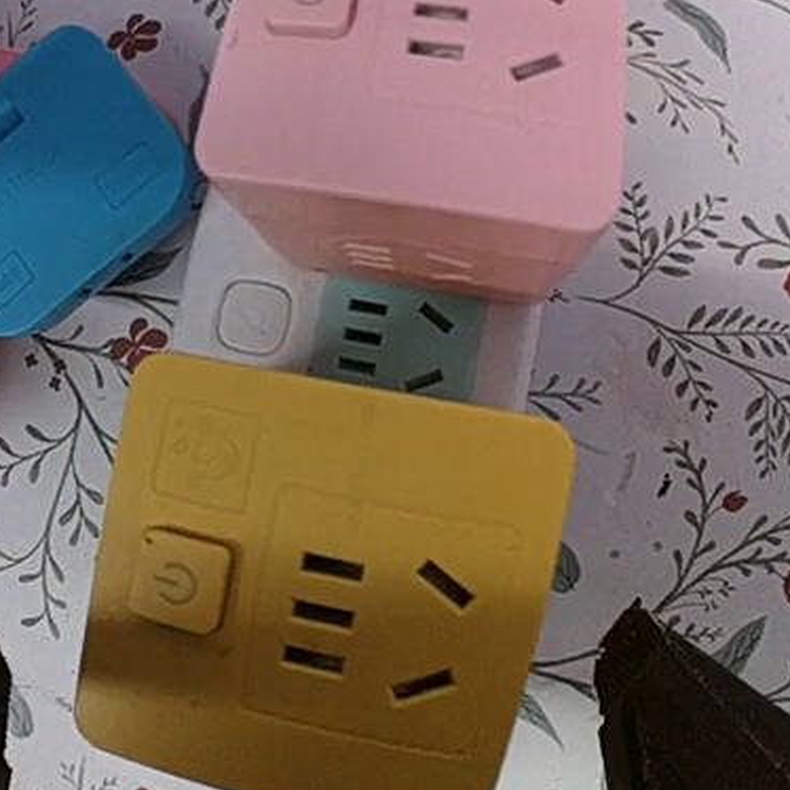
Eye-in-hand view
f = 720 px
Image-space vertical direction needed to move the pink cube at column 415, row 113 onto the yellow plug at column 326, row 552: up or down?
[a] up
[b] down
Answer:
b
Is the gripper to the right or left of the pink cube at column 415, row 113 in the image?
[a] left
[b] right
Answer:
a
